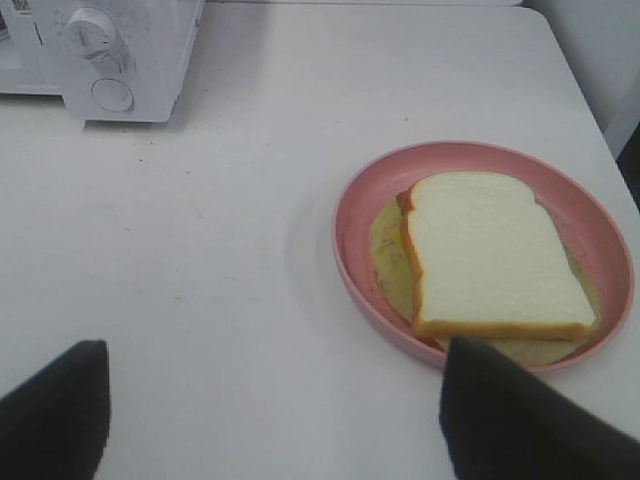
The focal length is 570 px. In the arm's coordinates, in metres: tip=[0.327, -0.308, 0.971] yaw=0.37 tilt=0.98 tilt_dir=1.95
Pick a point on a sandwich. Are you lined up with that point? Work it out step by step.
Sandwich: at (487, 259)
Where the gripper would land if lowered straight down: below the image
Gap right in the image ~ 0.140 m
Gap up in the image ~ 0.155 m
Image right, in the arm's axes = (cos(yaw), sin(yaw)) = (cos(0.37), sin(0.37)) = (0.932, 0.362)
Image up, in the arm's axes = (-sin(yaw), cos(yaw)) = (-0.362, 0.932)
Move = gap right * image right + gap up * image up = 0.140 * (0.932, 0.362) + 0.155 * (-0.362, 0.932) = (0.074, 0.195) m
Target = tip + move = (0.327, -0.308) + (0.074, 0.195) = (0.401, -0.113) m
Distance to move = sqrt(0.074**2 + 0.195**2) = 0.209 m
Lined up (within 0.02 m)? 0.209 >= 0.02, so no
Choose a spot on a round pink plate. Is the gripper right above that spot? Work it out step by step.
Round pink plate: at (362, 272)
Where the gripper would land if lowered straight down: below the image
Gap right in the image ~ 0.067 m
Gap up in the image ~ 0.172 m
Image right, in the arm's axes = (cos(yaw), sin(yaw)) = (cos(0.37), sin(0.37)) = (0.932, 0.362)
Image up, in the arm's axes = (-sin(yaw), cos(yaw)) = (-0.362, 0.932)
Move = gap right * image right + gap up * image up = 0.067 * (0.932, 0.362) + 0.172 * (-0.362, 0.932) = (0.000, 0.185) m
Target = tip + move = (0.327, -0.308) + (0.000, 0.185) = (0.327, -0.123) m
Distance to move = sqrt(0.000**2 + 0.185**2) = 0.185 m
Lined up (within 0.02 m)? 0.185 >= 0.02, so no
